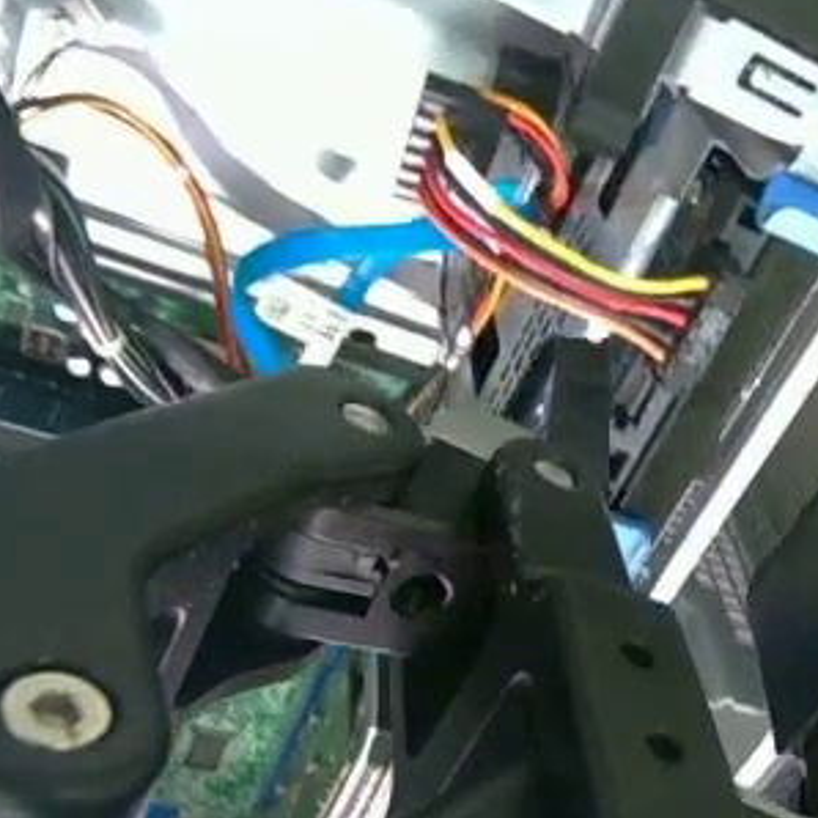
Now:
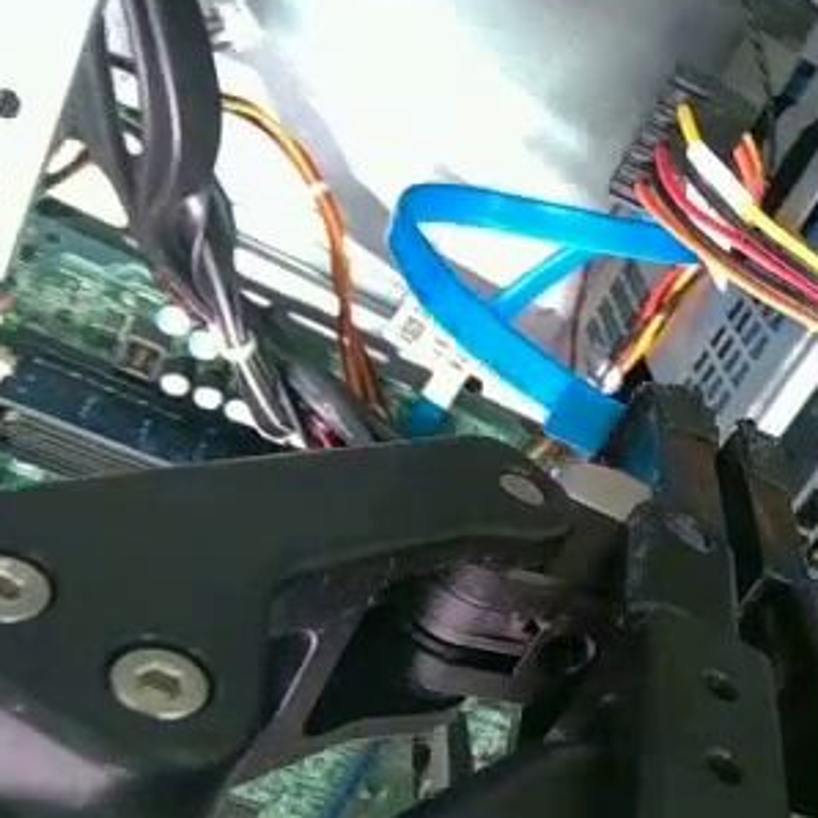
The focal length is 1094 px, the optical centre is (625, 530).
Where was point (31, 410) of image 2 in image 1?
out of view
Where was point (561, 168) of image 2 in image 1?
hidden
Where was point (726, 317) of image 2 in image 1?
hidden
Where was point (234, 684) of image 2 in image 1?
on the gripper
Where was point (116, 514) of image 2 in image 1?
on the gripper
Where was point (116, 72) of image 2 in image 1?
out of view
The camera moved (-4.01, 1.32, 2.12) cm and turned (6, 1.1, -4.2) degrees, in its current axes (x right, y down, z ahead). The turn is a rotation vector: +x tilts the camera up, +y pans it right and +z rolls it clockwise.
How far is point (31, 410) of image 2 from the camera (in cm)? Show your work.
In image 1: out of view, so can't triangulate
Depth by eye ≈ 27.8 cm
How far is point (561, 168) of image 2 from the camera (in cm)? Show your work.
In image 1: hidden, so can't triangulate
Depth by eye ≈ 30.4 cm
